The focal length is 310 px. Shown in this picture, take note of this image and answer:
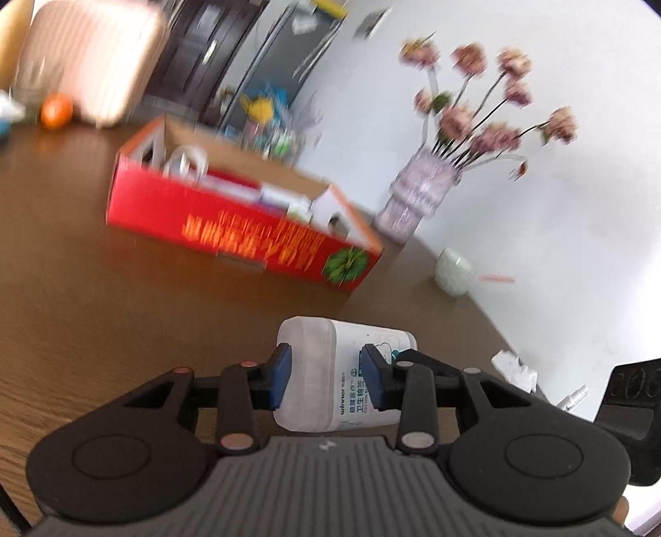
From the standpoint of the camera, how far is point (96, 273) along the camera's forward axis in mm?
203

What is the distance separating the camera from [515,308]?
25.55 inches

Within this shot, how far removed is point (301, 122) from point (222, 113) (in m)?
1.62

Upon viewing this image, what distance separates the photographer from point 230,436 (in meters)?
0.06

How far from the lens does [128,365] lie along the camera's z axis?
0.17 m

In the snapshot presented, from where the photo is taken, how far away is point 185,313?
23.4cm

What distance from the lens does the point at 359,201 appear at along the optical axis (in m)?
1.37

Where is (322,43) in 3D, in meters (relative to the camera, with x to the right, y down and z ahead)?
(-0.081, -2.228, 2.462)

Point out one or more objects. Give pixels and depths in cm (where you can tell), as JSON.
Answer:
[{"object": "flowers", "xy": [484, 103]}, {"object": "vase", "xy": [417, 194], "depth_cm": 71.5}, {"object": "red box", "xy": [231, 223], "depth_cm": 30.2}, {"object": "white container", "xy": [330, 372], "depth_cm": 14.2}]

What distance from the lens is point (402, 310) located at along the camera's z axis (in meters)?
0.46

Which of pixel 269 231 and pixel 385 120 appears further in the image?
pixel 385 120

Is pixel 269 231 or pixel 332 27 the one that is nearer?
pixel 269 231

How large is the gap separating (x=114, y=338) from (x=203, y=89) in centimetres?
478.7

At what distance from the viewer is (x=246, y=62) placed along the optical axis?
365.3cm

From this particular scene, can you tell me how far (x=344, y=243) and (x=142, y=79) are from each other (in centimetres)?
49.9

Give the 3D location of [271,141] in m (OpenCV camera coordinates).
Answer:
(-0.407, -0.884, 1.996)

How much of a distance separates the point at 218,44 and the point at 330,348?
4.87m

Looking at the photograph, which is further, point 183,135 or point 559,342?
point 559,342
